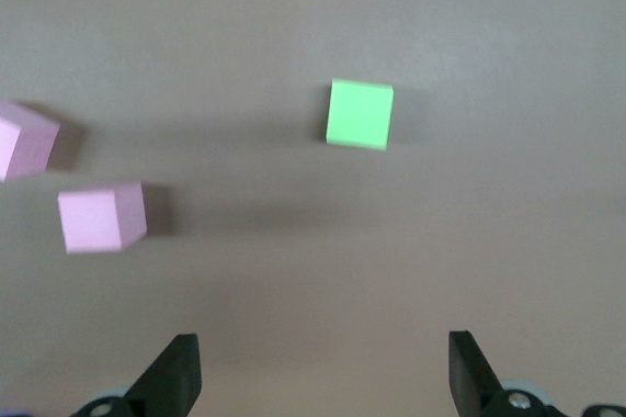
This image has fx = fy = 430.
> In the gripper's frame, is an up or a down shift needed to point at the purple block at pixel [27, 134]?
up
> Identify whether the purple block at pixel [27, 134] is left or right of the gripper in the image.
left
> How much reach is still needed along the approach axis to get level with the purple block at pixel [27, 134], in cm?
29.1 cm
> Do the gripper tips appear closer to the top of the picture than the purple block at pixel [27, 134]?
no
